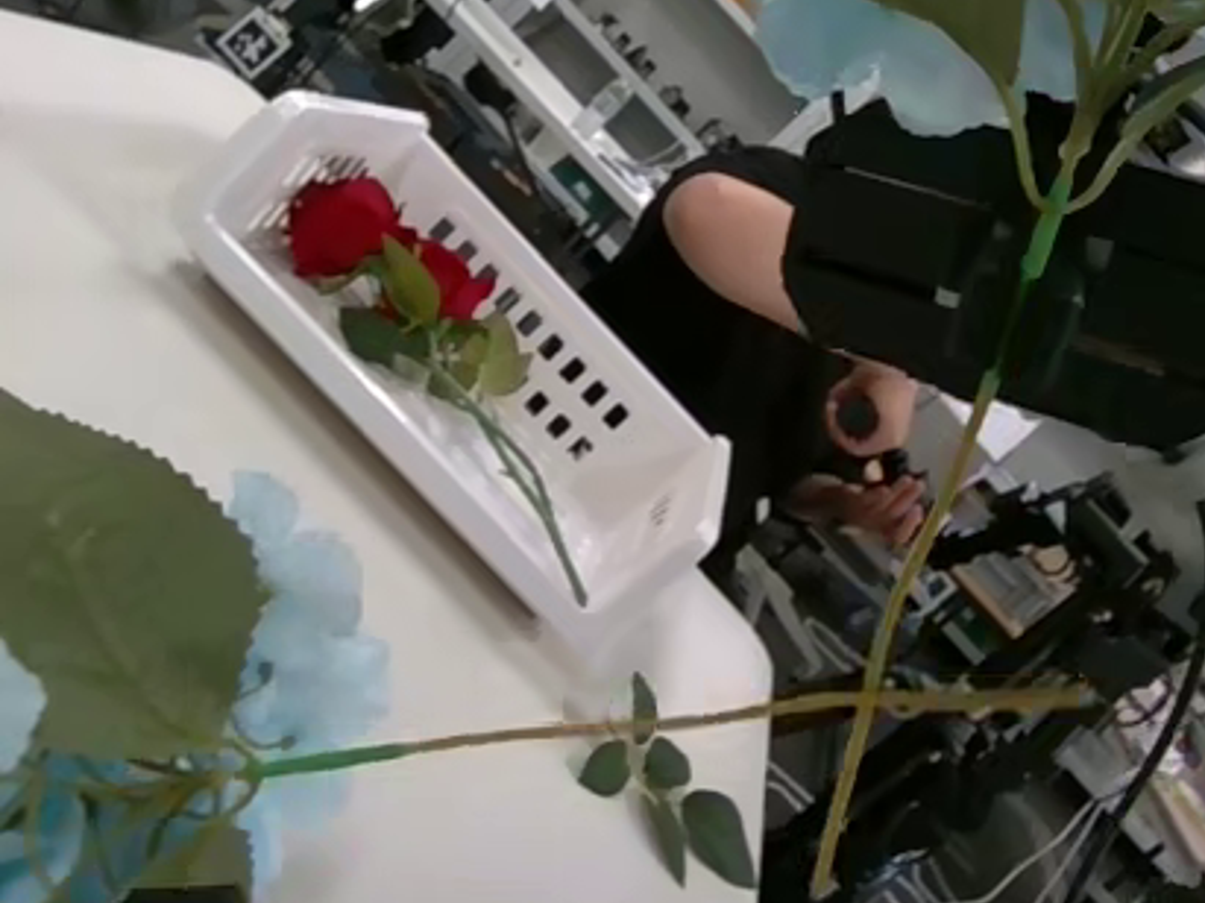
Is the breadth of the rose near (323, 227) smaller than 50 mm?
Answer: no
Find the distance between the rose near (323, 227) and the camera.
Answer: 75.4 cm
